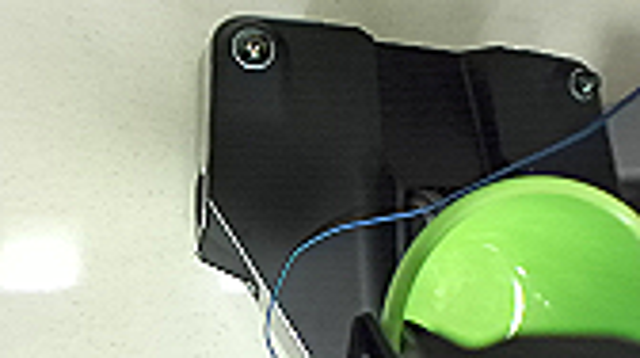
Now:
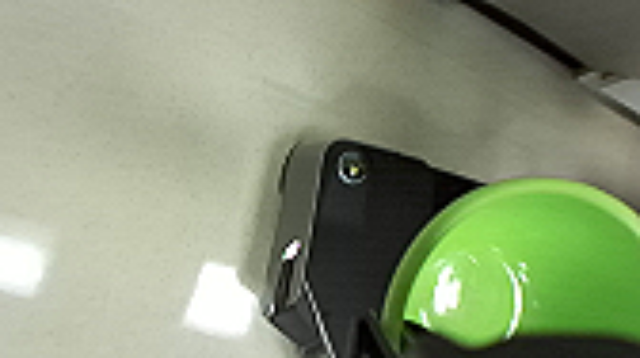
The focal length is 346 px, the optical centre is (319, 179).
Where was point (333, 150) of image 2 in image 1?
[224, 31]
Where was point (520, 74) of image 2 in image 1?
out of view
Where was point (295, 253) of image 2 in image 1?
[201, 170]
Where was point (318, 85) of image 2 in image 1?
out of view
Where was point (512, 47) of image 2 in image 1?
out of view
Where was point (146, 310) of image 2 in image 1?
[91, 276]
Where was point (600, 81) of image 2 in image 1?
out of view
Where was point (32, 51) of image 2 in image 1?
out of view
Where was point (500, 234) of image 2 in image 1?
moved
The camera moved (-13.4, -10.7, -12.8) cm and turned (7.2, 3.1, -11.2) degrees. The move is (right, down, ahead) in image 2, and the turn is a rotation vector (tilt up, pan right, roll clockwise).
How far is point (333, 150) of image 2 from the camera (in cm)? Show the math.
Match in image 1: (224, 31)
Lens distortion: small
Without the rotation = (224, 31) rotated by (-7.2, -3.1, 11.2) degrees = (234, 62)
Disparity in x = 234 − 333 = -99 px
Pixels from centre = 234 − 319 = -85 px
Depth = (focal length × move right − pixels from centre × move ahead) / disparity = (346 × (-13.4) − (-85) × (-12.8)) / (-99) = (-4636.4 − 1088) / (-99) = -5724.4 / (-99) = 57.8 cm
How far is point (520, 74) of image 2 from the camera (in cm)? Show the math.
Match in image 1: out of view, so can't triangulate
Estimated depth ≈ 119.1 cm
